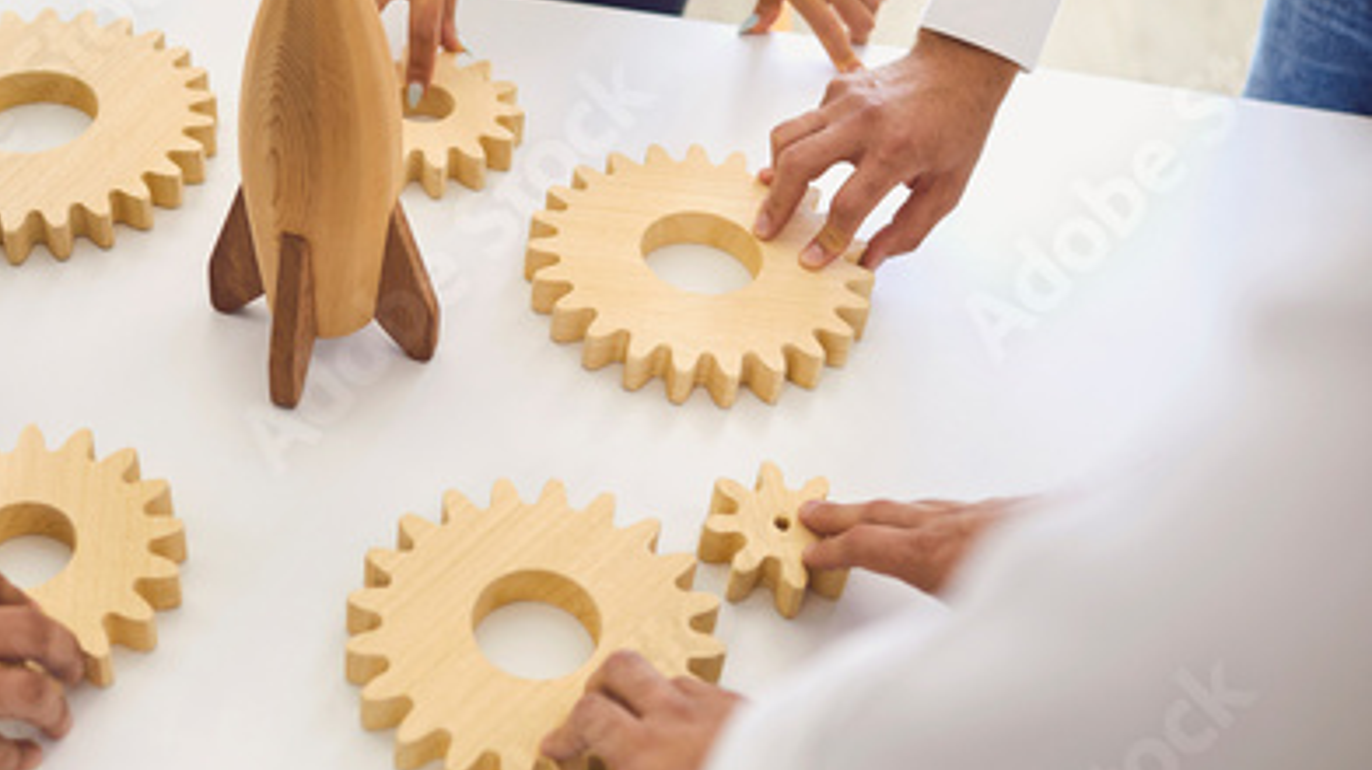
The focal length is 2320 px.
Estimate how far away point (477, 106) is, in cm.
127.3
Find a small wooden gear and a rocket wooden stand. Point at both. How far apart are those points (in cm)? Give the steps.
Small wooden gear: at (488, 579), depth: about 103.5 cm
Rocket wooden stand: at (320, 173), depth: about 106.4 cm
Gap across the image: about 19.8 cm
Depth gap = 106.4 - 103.5 = 2.9 cm
Distance = sqrt(gap across the image^2 + depth gap^2) = sqrt(19.8^2 + 2.9^2) = 20.0 cm
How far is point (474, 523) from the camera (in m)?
1.059
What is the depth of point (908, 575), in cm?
103.4
